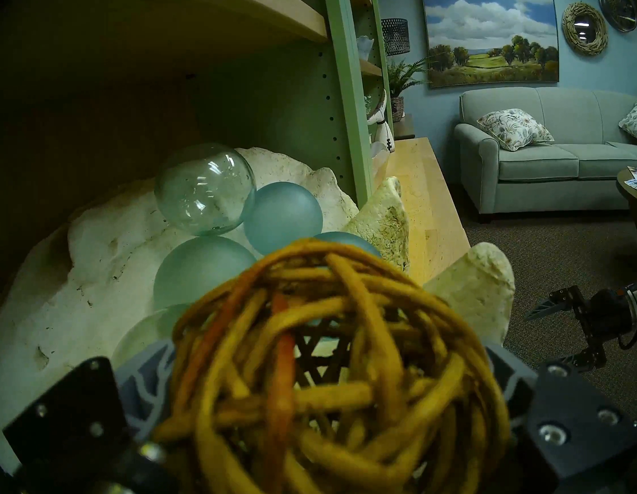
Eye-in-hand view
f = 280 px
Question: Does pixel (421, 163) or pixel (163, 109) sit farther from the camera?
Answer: Pixel (421, 163).

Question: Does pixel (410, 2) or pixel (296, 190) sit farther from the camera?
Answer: Pixel (410, 2).

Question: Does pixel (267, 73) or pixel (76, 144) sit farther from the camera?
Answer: Pixel (267, 73).

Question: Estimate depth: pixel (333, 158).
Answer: 0.457 m.

